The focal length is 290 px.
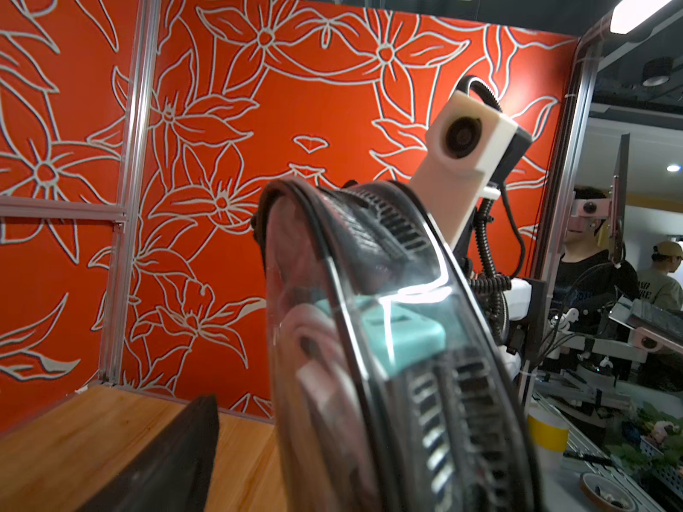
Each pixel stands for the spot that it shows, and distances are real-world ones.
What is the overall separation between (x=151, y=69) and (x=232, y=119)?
9.45 inches

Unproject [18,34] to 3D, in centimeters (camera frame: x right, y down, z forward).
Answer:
(-53.4, -34.4, 46.1)

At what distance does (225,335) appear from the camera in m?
0.749

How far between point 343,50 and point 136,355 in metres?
0.902

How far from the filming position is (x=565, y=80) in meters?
0.643

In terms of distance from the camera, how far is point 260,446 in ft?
1.947

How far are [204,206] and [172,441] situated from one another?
2.434 feet

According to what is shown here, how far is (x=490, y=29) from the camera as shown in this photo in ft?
2.116

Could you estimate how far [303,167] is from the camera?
2.302 feet

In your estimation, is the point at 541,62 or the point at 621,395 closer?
the point at 541,62

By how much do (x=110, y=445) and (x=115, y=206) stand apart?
0.486m

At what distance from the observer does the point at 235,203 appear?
72.2cm

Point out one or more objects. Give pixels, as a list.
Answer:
- pouch (325, 311)

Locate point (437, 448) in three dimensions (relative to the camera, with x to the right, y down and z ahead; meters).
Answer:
(0.021, 0.038, 0.063)

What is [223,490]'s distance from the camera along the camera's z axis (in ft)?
1.608

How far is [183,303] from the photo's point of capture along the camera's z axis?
0.752m

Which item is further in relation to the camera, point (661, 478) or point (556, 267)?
point (661, 478)

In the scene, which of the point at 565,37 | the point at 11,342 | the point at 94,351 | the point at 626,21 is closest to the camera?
the point at 626,21
